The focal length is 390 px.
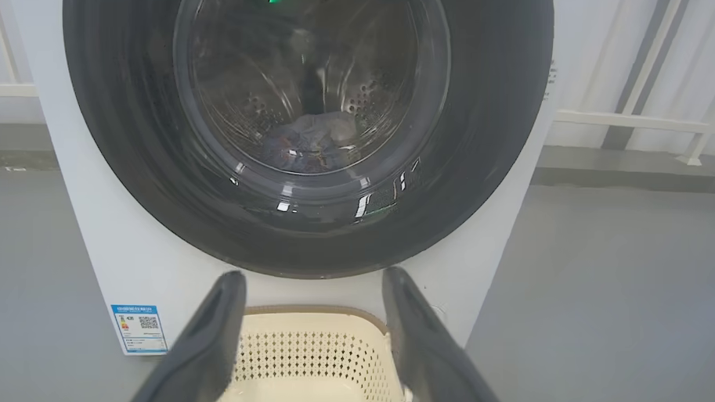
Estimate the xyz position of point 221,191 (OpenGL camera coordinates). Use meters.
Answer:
(-0.161, 0.011, -0.445)

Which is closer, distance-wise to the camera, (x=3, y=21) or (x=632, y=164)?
(x=3, y=21)

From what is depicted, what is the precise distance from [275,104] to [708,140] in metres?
1.84

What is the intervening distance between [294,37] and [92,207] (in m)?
0.32

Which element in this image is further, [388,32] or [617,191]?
[617,191]

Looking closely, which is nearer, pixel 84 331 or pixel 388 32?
pixel 388 32

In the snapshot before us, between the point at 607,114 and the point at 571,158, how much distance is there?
0.21 metres

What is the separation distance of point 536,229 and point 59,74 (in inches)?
45.30

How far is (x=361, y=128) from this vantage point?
48.0cm

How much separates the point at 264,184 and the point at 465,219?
251mm

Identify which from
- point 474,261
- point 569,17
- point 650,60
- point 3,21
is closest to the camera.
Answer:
point 569,17

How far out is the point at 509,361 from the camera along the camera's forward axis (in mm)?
685

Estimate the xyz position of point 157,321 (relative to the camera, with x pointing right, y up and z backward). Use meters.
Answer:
(-0.299, -0.181, -0.544)

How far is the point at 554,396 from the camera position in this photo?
63.0 cm

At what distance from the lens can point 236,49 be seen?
1.372ft

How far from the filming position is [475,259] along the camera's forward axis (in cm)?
57.0

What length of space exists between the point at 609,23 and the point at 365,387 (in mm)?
1441

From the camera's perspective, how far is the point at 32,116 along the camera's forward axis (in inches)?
42.50

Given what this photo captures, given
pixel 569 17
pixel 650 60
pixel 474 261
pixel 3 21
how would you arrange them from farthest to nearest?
pixel 650 60 → pixel 3 21 → pixel 474 261 → pixel 569 17

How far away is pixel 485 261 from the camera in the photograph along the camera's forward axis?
1.882 feet

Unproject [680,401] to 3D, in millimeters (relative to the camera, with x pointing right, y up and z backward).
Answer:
(533, -332, -643)

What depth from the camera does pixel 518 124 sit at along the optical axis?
420 millimetres

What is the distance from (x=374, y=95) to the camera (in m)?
0.46
